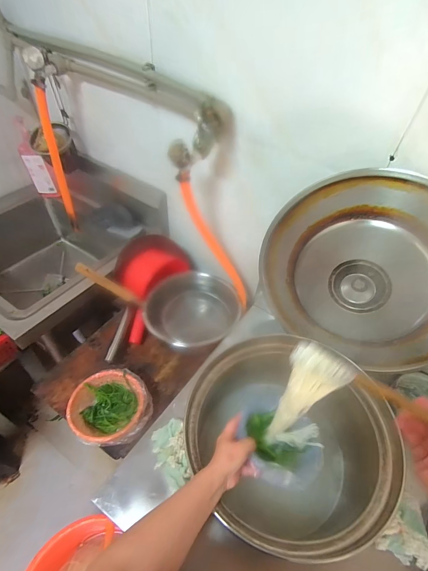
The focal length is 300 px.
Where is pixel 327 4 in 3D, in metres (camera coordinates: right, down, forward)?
(0.195, -0.467, 0.583)

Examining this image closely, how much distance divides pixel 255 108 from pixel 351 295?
18.22 inches

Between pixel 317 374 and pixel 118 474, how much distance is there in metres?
0.484

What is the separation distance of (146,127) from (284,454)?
1.073m

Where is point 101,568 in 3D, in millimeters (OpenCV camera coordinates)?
(-125, 315, 302)

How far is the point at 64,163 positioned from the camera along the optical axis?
117.4 centimetres

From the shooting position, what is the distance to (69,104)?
3.732 feet

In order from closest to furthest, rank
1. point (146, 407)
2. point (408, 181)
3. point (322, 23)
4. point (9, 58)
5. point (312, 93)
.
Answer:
point (408, 181), point (322, 23), point (312, 93), point (146, 407), point (9, 58)

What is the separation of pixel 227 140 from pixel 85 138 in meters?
0.692

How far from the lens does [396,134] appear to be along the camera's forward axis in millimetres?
589

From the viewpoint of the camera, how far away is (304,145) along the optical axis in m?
0.718

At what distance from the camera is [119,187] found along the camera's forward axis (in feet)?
3.636

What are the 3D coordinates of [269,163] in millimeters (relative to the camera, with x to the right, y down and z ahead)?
(136, -285, 785)

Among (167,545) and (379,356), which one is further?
(379,356)

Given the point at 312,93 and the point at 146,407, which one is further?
the point at 146,407

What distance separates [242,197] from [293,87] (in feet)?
0.849

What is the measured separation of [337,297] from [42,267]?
4.048 feet

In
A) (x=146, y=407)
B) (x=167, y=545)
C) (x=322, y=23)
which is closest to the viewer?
(x=167, y=545)

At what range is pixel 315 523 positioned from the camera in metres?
0.654

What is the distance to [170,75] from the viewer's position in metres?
0.827

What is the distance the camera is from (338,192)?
0.612m

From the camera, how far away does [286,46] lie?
2.130ft
